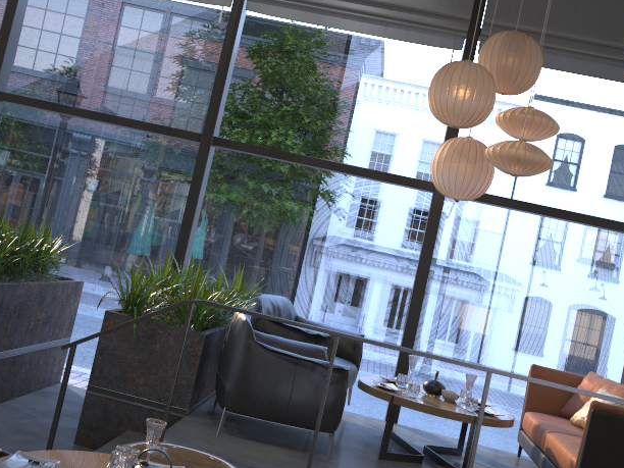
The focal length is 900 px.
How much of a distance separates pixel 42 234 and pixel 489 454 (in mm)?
3956

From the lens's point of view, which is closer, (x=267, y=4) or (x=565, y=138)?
(x=267, y=4)

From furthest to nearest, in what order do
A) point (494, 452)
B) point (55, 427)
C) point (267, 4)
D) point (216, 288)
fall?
point (267, 4) > point (494, 452) > point (216, 288) > point (55, 427)

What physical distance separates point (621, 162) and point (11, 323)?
68.7ft

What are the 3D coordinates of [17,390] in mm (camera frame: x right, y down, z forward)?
(-2256, 1195, 6911)

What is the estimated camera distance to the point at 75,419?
6.69 m

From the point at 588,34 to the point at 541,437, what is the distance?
3361mm

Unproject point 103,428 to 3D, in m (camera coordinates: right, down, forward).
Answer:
(-1.38, 1.28, 5.99)

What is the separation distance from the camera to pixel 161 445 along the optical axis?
415 centimetres

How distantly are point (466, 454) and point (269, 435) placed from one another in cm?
127

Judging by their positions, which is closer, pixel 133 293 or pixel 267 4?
pixel 133 293

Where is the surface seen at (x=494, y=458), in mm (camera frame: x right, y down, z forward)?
(1383, 1706, 7114)

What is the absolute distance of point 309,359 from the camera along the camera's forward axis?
18.4 feet

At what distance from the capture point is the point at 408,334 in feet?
25.2

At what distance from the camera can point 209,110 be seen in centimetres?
788

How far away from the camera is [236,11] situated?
7902 mm

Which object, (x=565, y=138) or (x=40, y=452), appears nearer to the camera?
(x=40, y=452)

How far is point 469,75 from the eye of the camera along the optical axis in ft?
20.3

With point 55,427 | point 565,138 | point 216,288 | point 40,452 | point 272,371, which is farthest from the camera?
point 565,138

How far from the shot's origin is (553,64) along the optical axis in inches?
303

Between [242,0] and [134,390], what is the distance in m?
3.68

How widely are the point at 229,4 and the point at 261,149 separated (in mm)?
1339

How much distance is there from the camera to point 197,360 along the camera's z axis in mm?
5962
